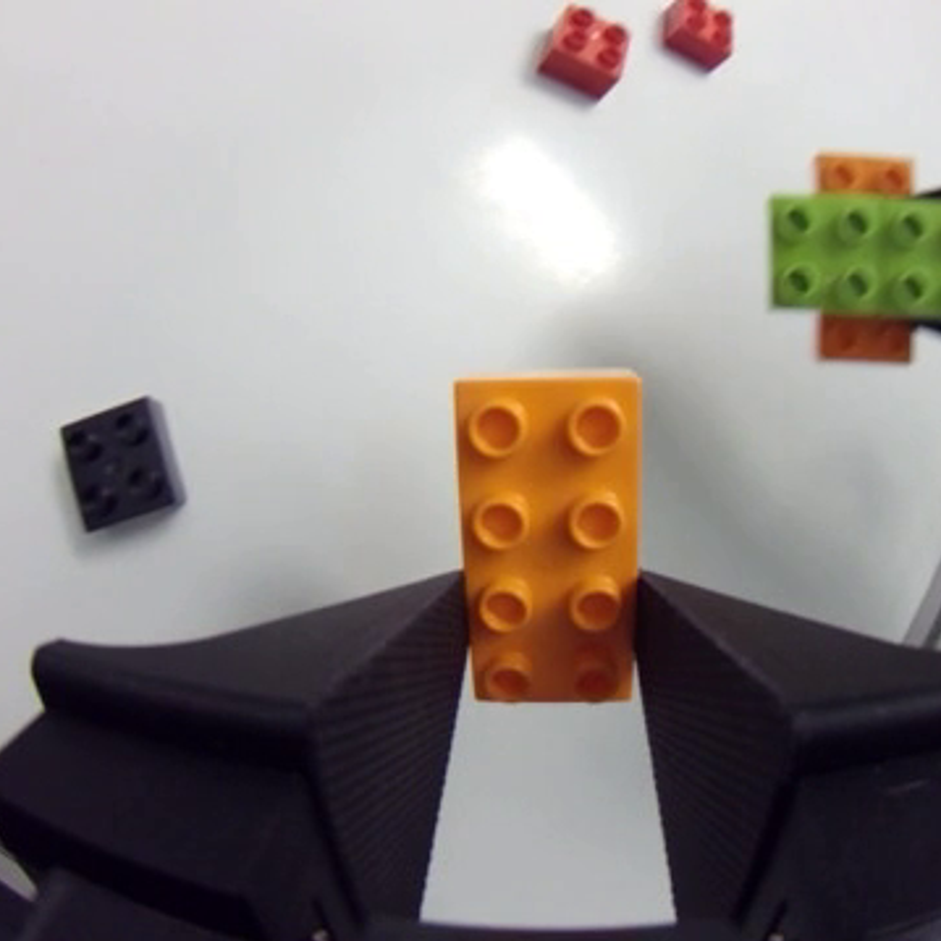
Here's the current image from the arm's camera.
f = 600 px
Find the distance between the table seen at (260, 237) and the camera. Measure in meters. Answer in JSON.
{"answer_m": 0.173}

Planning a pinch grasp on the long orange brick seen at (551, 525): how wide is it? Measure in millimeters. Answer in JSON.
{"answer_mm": 31}

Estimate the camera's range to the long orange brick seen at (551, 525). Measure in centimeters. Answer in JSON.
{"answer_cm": 10.2}

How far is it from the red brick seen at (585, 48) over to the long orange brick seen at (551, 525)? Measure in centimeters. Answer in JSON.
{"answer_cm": 20.3}

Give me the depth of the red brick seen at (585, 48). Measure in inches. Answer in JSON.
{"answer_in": 8.2}

